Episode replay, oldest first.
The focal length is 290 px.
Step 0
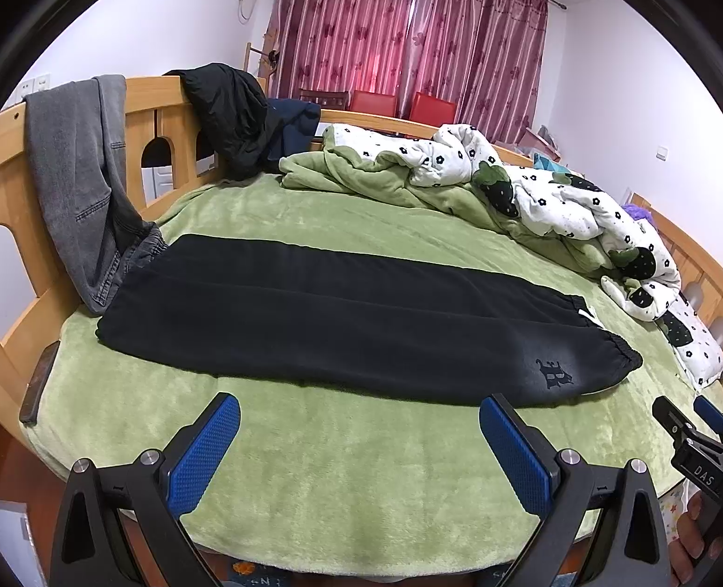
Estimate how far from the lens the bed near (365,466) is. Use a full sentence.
From the lens, the bed near (365,466) is about 24.4 cm away.
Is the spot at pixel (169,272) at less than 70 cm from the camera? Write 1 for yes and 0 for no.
1
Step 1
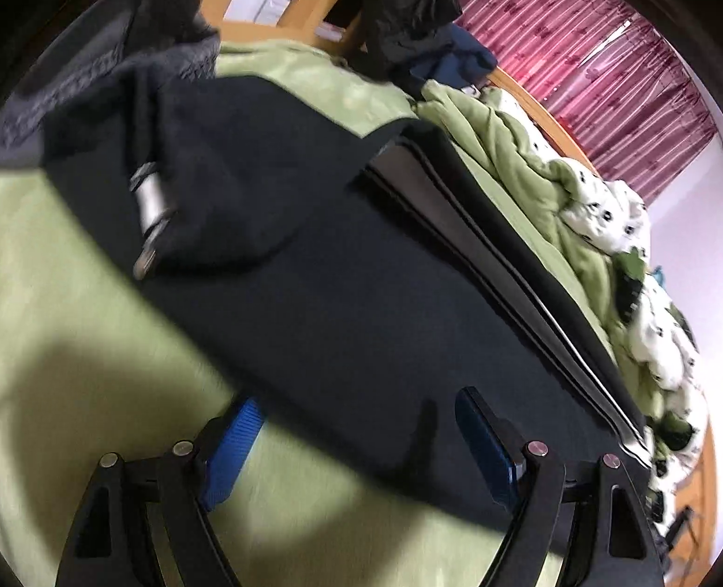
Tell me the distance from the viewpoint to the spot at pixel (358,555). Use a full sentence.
The camera sees the spot at pixel (358,555) at a depth of 6.8 cm.
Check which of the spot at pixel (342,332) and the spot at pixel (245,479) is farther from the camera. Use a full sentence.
Measured from the camera, the farther of the spot at pixel (342,332) and the spot at pixel (245,479) is the spot at pixel (342,332).
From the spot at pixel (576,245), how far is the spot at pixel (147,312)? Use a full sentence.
In the real scene, the spot at pixel (576,245) and the spot at pixel (147,312) are separated by 75.0 cm, point to point.
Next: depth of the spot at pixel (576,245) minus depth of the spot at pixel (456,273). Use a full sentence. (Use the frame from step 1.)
The additional distance from the camera to the spot at pixel (576,245), beyond the spot at pixel (456,273), is 35.0 cm.
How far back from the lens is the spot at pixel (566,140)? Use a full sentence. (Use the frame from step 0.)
Measured from the camera, the spot at pixel (566,140) is 171.6 cm away.
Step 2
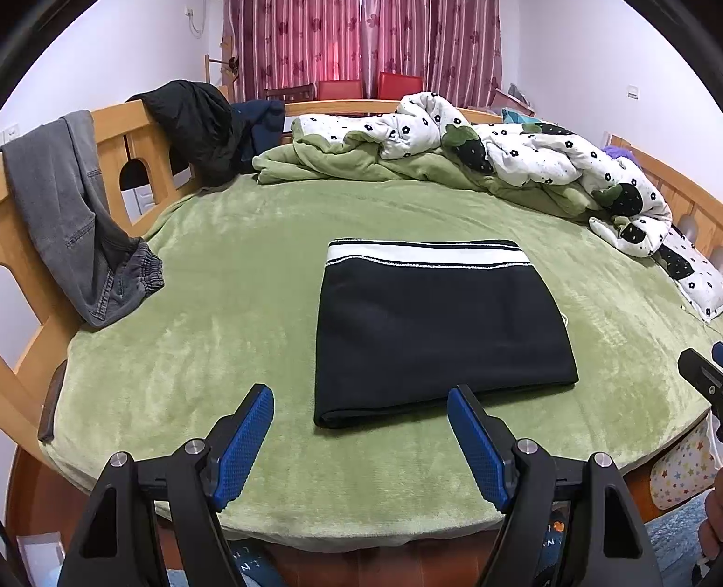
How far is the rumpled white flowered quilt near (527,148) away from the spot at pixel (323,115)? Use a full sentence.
A string stretched from the rumpled white flowered quilt near (527,148) to the spot at pixel (323,115) would measure 74.9 cm.
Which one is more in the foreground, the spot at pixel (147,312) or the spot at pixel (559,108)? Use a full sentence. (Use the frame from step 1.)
In the comparison between the spot at pixel (147,312) and the spot at pixel (559,108), the closer to the camera is the spot at pixel (147,312).
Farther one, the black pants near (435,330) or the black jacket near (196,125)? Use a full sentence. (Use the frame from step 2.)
Comparing how far the black pants near (435,330) and the black jacket near (196,125) are from the camera, the farther is the black jacket.
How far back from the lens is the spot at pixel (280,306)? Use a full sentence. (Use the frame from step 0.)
The spot at pixel (280,306) appears at a camera distance of 38.7 cm.
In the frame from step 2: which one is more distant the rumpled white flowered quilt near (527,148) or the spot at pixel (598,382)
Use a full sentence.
Between the rumpled white flowered quilt near (527,148) and the spot at pixel (598,382), the object deeper in the scene is the rumpled white flowered quilt near (527,148).
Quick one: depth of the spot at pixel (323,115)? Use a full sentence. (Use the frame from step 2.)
The depth of the spot at pixel (323,115) is 96.4 cm.
